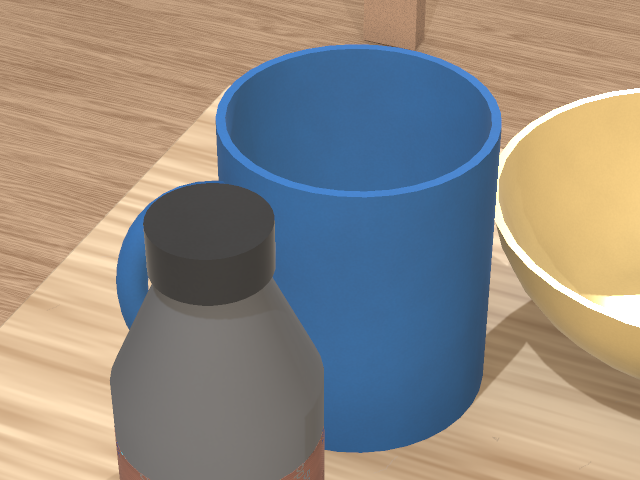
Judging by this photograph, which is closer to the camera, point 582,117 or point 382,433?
point 382,433

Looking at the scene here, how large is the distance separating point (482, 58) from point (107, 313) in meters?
1.913

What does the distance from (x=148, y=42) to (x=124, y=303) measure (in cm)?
201.9

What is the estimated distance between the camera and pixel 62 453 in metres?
0.528

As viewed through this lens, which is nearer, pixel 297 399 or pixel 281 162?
pixel 297 399

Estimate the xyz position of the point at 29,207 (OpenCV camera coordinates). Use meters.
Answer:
(-0.382, -0.043, 2.138)

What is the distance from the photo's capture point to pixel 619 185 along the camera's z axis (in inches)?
24.07

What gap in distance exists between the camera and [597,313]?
503 millimetres

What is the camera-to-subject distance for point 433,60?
1.738 feet

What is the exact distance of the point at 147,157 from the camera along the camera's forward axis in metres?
2.233

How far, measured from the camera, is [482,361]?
548 mm

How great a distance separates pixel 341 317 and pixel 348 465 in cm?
5.7

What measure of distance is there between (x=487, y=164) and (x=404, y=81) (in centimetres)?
6.4

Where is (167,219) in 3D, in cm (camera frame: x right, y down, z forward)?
(-3.5, -0.5, 37.1)

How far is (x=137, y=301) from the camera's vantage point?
1.658 ft

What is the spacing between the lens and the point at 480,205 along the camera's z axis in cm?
49.3

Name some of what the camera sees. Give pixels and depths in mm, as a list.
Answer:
- bottle (216,351): 372 mm

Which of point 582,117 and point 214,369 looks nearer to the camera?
point 214,369
